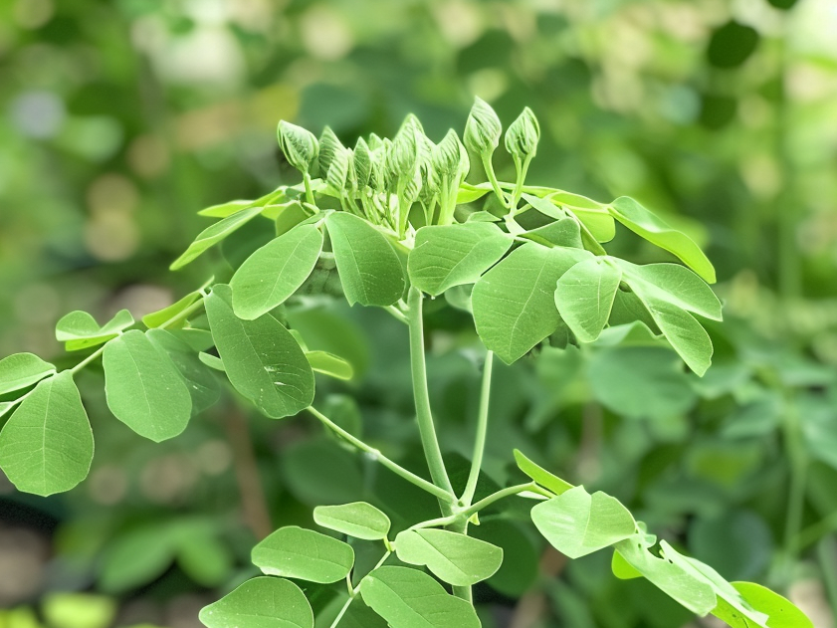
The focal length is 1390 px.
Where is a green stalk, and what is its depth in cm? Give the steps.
Pixel: (424, 393)
Edges: (409, 291), (452, 501)
Apparent span = √((452 - 409)² + (501 - 291)²) = 214 px
Actual span ≈ 3.5 cm
Distance from the camera = focal length × actual span / apparent span = 1390 × 3.5 / 214 = 22.7 cm
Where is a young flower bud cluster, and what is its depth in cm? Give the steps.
Pixel: (410, 164)
Edges: (292, 164), (534, 154)
Apparent span = √((534 - 292)² + (164 - 154)²) = 242 px
Actual span ≈ 3.9 cm
Distance from the camera = focal length × actual span / apparent span = 1390 × 3.9 / 242 = 22.4 cm
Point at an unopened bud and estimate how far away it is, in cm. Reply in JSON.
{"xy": [482, 128], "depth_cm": 22.1}
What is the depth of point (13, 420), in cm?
21.8
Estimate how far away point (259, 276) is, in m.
0.215
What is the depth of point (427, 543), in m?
0.210
